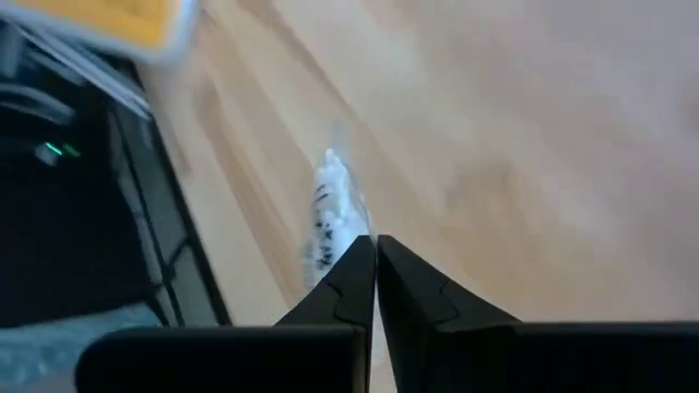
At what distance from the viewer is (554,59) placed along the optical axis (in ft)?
0.489

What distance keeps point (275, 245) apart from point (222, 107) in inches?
5.40

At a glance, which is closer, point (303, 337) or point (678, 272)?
point (303, 337)

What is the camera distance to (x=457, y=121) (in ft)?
0.573

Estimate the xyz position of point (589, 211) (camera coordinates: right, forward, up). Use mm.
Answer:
(94, 138, -6)

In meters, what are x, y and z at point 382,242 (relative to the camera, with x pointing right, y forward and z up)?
(0.009, 0.097, -0.013)

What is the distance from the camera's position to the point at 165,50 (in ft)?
1.156

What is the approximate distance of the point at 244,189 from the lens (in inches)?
11.05

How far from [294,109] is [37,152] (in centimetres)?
49.6

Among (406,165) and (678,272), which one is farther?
(406,165)

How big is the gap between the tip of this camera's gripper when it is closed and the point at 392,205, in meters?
0.088

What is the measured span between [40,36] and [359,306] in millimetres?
461

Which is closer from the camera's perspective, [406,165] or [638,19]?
[638,19]

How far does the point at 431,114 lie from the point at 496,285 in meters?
0.089

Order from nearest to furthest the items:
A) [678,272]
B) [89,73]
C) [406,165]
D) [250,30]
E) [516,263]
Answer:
1. [678,272]
2. [516,263]
3. [406,165]
4. [250,30]
5. [89,73]

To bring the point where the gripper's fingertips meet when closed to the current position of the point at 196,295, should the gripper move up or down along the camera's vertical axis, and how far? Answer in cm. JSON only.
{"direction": "down", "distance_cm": 7.0}

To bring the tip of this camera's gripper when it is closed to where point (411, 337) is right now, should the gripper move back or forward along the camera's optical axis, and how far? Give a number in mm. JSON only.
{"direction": "back", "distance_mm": 38}

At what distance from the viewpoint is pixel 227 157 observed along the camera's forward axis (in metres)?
0.298

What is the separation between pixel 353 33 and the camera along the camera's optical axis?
0.220 metres

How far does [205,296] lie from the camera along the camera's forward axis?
307 millimetres

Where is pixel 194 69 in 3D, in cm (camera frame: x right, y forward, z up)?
(-14.9, 34.3, 12.4)

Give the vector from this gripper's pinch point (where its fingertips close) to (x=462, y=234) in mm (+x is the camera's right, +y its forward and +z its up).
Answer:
(44, 61, 1)

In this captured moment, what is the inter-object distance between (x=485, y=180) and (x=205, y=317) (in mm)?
257

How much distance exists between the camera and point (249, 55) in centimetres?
28.7

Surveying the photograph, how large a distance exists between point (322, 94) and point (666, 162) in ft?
0.582

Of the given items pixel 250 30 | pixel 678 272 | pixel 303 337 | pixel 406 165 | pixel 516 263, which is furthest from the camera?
pixel 250 30

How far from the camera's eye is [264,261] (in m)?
0.261
